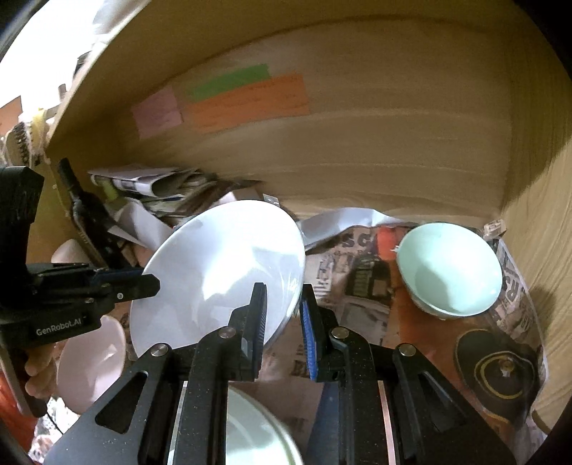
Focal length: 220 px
Q: From the camera's point of view, which is nearer: the spot at (x=235, y=92) or the spot at (x=295, y=398)?
A: spot at (x=295, y=398)
Q: Which one's further back, the pale green bowl at (x=450, y=268) or the spot at (x=186, y=327)? Answer 'skip' if you can't see it.
A: pale green bowl at (x=450, y=268)
Q: camera to the spot at (x=388, y=130) distance pls
I need it in cm. Leave out the unit.
A: 26.8
